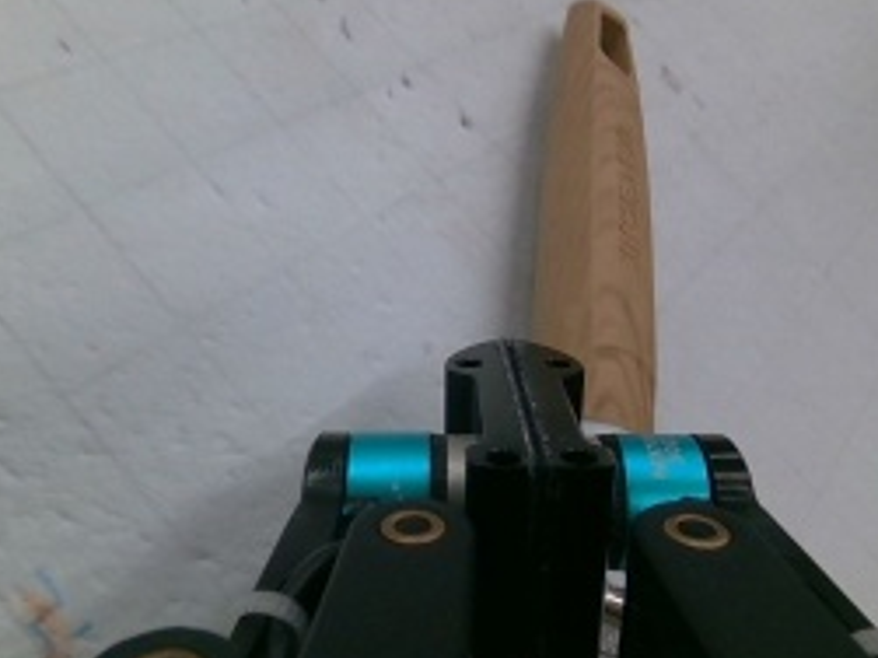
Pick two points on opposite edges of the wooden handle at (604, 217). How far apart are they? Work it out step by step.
Physical size ≈ 1.9 cm
Edge pixels: (543, 217), (648, 217)
Size in the image = 648 - 543 = 105 px
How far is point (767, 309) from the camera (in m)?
0.174
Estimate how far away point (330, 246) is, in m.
0.131
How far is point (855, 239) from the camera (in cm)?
20.5
